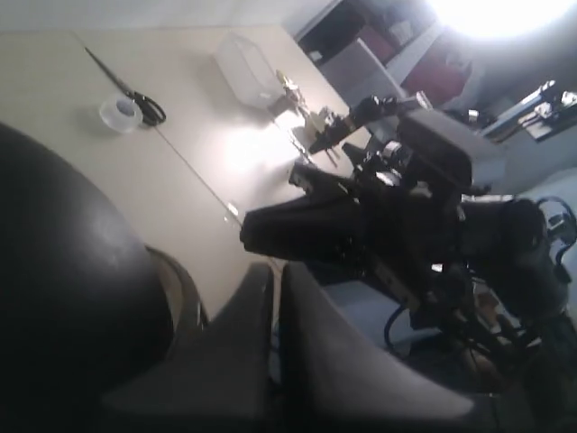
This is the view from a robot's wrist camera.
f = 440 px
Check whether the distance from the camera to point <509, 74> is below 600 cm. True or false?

True.

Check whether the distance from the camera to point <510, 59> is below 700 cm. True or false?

True.

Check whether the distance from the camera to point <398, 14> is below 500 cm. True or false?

True.

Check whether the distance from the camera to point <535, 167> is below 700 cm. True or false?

True.

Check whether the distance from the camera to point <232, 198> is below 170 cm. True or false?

True.

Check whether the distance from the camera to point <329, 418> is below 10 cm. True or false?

True.

